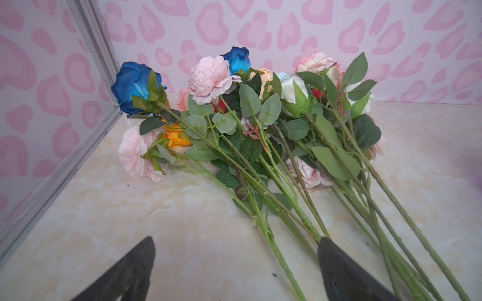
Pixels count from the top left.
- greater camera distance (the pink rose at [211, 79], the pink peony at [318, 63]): The pink peony.
